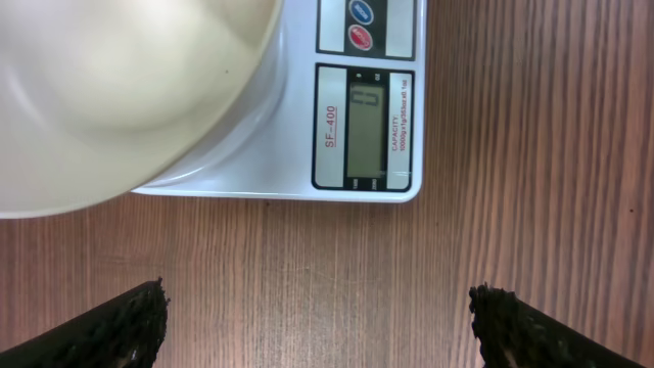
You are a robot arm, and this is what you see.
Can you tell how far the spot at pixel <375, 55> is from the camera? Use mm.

181 millimetres

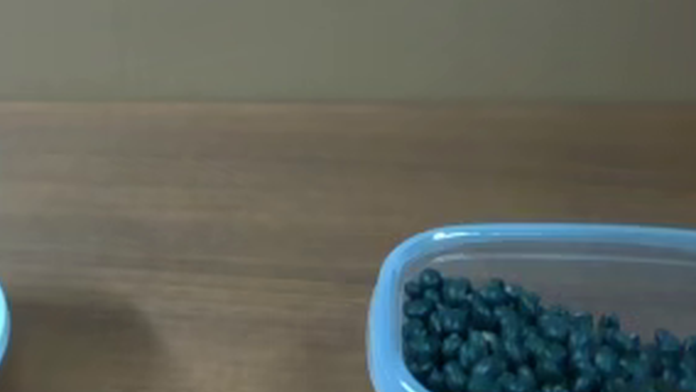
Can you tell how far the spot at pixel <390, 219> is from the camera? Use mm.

483 millimetres

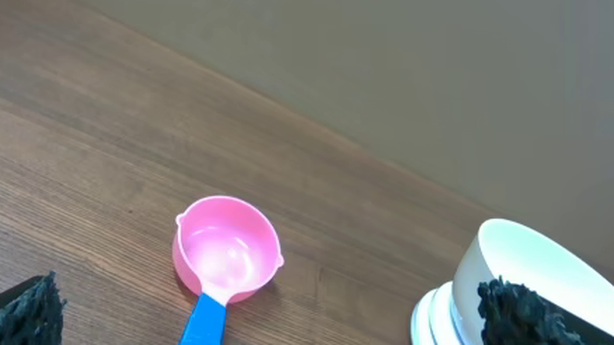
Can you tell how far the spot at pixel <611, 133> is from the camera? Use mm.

620 millimetres

